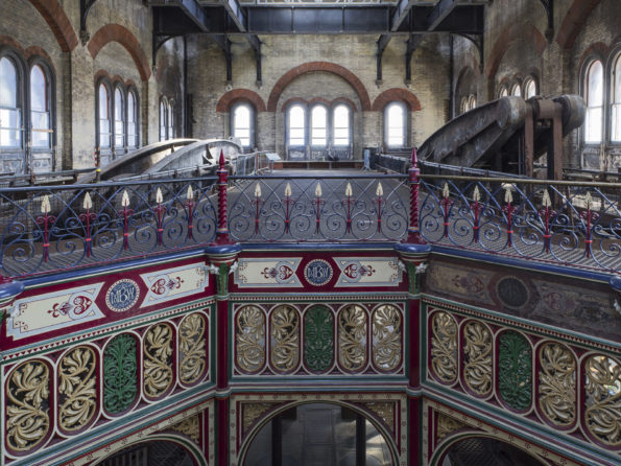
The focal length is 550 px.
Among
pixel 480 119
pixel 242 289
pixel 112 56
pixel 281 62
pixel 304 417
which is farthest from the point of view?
pixel 281 62

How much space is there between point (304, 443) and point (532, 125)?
281 inches

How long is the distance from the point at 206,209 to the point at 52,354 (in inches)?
95.0

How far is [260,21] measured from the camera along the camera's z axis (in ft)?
62.6

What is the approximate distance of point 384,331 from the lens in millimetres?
6659

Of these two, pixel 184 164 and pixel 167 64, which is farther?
pixel 167 64

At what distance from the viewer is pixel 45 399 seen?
5.11 m

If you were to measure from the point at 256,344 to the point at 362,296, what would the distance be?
142cm

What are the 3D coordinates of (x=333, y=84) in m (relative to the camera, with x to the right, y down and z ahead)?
(0.96, -6.22, 22.83)

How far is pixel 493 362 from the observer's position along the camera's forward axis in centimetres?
586

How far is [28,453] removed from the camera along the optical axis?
4.93 m

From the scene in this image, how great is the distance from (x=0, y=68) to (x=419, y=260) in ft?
31.0

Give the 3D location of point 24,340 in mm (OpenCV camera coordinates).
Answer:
(-2512, 940, 4828)

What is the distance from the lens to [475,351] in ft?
19.8

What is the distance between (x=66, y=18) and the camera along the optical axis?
12591mm

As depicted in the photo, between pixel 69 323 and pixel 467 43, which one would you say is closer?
pixel 69 323

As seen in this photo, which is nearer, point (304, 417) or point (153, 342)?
point (153, 342)

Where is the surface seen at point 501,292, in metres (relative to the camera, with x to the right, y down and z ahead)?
(2.00, 0.62, 5.69)

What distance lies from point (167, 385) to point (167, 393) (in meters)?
0.09

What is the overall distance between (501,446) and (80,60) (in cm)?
1260

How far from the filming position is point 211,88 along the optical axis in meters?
22.8

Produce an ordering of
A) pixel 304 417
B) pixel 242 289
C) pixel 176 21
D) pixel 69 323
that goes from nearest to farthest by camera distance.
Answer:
pixel 69 323
pixel 242 289
pixel 304 417
pixel 176 21

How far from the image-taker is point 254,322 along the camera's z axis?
6.63 metres
